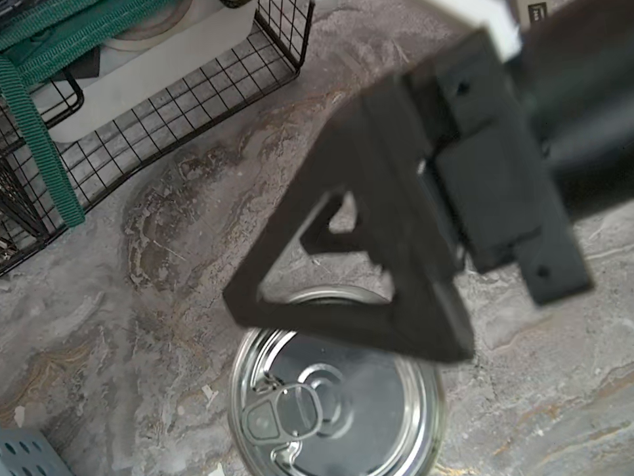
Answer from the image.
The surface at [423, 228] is 18.6 cm above the table.
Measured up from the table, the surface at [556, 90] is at 18.7 cm.
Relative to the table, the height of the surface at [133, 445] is 0.0 cm.
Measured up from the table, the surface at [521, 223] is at 18.9 cm.
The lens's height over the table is 28.3 cm.
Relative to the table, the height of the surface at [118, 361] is 0.0 cm.
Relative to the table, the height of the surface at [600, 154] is 18.5 cm.
